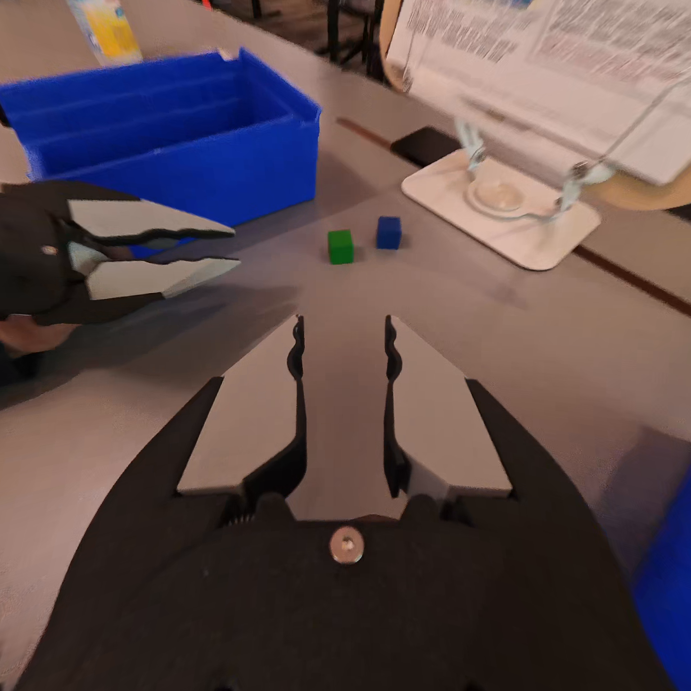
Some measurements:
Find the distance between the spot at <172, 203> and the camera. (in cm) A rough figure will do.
Depth: 29 cm.
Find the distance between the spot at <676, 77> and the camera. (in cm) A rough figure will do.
Depth: 18 cm.
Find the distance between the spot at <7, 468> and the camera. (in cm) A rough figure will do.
Depth: 21 cm.
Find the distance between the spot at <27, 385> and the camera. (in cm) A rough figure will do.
Depth: 25 cm.
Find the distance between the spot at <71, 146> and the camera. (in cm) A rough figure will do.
Depth: 36 cm.
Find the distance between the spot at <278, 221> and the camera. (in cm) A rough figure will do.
Depth: 36 cm.
